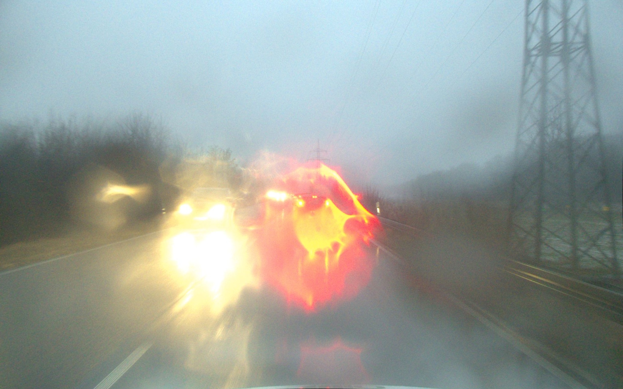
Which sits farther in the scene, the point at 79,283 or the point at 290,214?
the point at 290,214

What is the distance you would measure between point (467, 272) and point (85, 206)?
1932cm

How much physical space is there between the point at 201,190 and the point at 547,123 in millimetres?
15538

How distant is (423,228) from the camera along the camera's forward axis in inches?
575

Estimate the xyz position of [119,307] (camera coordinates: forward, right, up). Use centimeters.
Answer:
(693, -260, -146)

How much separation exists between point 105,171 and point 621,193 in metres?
29.7

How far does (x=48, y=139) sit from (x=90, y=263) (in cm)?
2065

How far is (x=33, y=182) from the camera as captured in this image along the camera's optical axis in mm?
19596

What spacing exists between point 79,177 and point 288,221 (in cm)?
1197

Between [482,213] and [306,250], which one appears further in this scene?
[306,250]

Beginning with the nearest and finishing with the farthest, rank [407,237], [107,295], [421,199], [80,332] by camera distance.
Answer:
[80,332] < [107,295] < [421,199] < [407,237]

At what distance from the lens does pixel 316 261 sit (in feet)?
71.2

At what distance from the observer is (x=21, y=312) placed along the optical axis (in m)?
6.52

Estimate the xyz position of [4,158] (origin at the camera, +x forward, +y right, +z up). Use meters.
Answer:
(18.10, -10.79, 1.08)

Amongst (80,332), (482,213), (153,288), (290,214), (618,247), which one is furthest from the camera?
(290,214)

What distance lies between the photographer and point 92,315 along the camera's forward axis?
21.3 ft

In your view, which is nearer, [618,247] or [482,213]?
[618,247]

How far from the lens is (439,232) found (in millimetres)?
14017

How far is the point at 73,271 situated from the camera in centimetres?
980

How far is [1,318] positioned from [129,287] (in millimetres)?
2370

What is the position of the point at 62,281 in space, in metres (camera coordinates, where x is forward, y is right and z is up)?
(8.83, -4.29, -1.45)

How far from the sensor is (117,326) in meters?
6.10

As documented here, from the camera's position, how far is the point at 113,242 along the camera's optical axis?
15.5m
